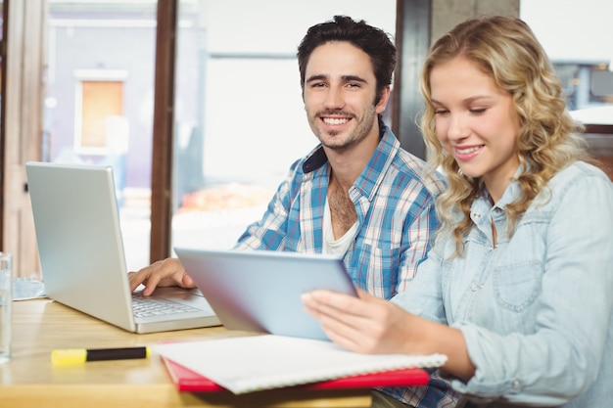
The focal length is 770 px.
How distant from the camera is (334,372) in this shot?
93 centimetres

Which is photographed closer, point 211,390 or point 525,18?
point 211,390

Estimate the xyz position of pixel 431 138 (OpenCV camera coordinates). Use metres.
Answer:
(0.24, -0.13, 1.50)

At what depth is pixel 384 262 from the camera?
1809mm

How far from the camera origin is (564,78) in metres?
3.29

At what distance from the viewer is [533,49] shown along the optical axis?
1.31 meters

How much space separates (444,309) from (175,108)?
8.69 ft

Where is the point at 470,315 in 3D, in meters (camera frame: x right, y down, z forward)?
(0.28, 0.19, 1.33)

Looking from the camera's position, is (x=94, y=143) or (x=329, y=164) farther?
(x=94, y=143)

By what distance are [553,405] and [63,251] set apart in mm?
903

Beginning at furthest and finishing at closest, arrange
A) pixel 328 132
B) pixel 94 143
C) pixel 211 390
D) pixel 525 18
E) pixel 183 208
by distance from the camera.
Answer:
pixel 94 143, pixel 183 208, pixel 525 18, pixel 328 132, pixel 211 390

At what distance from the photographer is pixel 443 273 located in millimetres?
1436

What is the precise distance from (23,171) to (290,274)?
352cm

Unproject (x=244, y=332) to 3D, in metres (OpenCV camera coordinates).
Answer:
(-0.10, 0.22, 1.29)

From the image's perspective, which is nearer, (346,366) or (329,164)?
(346,366)

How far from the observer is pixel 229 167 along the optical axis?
388cm

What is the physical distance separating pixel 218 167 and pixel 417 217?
2216 mm

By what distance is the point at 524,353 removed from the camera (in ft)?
3.50

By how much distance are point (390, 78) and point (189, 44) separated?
1879 mm

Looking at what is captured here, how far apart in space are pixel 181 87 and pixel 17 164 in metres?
1.03

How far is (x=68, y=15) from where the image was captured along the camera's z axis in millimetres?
7172

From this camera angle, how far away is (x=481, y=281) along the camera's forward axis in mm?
1339

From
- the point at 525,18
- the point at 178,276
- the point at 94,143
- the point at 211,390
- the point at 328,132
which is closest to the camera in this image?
the point at 211,390
